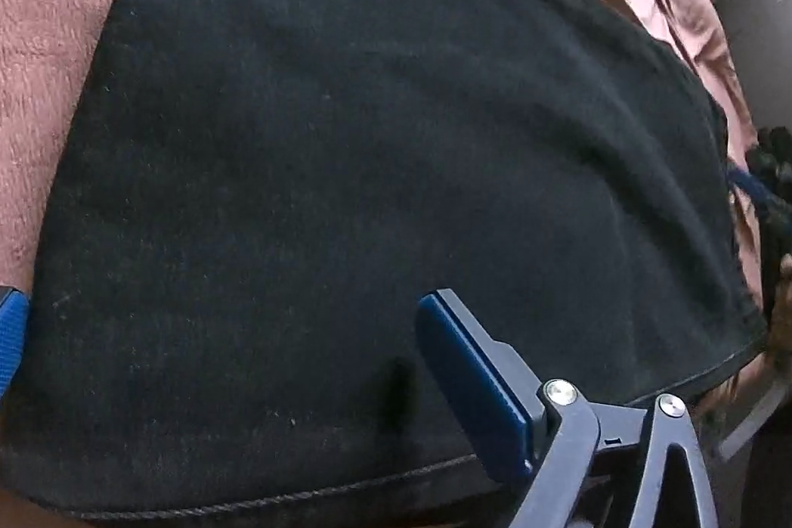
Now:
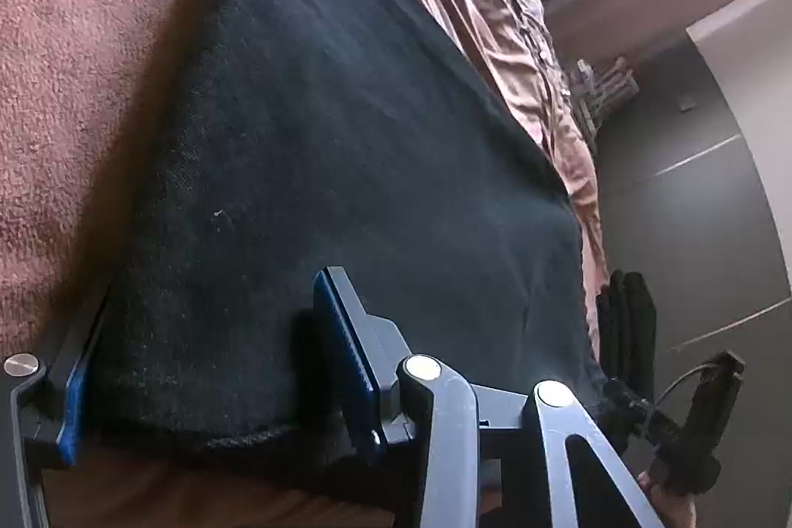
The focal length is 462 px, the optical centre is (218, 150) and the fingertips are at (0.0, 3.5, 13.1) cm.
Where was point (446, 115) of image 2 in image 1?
[507, 22]
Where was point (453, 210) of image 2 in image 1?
[532, 146]
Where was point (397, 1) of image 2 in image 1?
out of view
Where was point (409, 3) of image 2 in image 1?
out of view
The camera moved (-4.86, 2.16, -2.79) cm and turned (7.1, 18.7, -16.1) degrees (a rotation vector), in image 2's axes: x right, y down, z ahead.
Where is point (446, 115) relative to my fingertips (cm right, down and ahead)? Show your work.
In image 1: (507, 22)
Lens distortion: too large to triangulate
Depth by eye: about 25.6 cm
Right of the camera: about 13.8 cm
Down from the camera: about -2.1 cm
Offset = (right, down, depth) - fingertips = (13.8, -2.1, 25.6) - (0.0, 3.5, 13.1) = (13.8, -5.6, 12.5) cm
Would closing now pinch that exact spot? no
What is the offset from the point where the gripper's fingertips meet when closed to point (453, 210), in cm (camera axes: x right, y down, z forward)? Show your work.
In image 1: (532, 146)
Lens distortion: too large to triangulate
Depth by eye: about 22.1 cm
Right of the camera: about 12.4 cm
Down from the camera: about 3.2 cm
Offset = (right, down, depth) - fingertips = (12.4, 3.2, 22.1) - (0.0, 3.5, 13.1) = (12.4, -0.3, 9.0) cm
Would closing now pinch that exact spot? no
